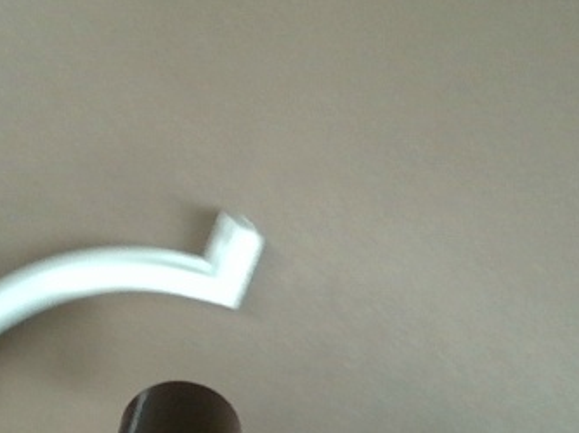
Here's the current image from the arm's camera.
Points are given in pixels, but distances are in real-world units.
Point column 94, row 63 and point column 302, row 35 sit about 7 centimetres from each other.
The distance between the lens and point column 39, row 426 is 21 centimetres.
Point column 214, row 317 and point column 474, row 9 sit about 14 centimetres from each other.
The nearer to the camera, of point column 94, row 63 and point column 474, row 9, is point column 94, row 63.
